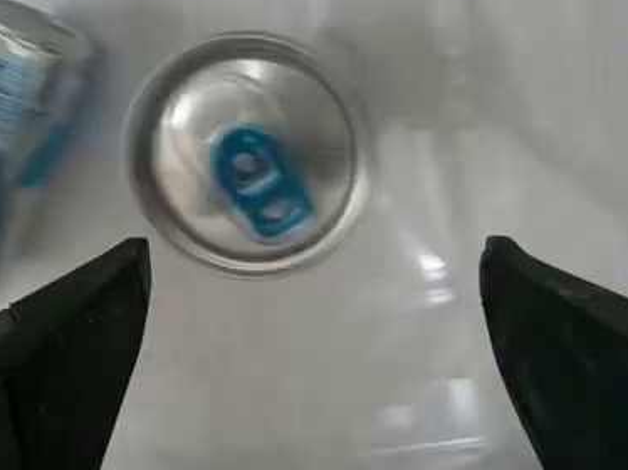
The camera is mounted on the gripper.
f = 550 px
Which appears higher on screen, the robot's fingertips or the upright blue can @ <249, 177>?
The upright blue can @ <249, 177>.

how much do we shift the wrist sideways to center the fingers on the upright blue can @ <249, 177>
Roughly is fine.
19 mm to the left.

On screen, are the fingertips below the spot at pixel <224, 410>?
No.

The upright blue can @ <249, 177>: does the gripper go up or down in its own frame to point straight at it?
Down.

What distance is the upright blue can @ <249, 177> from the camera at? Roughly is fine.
Around 255 mm.

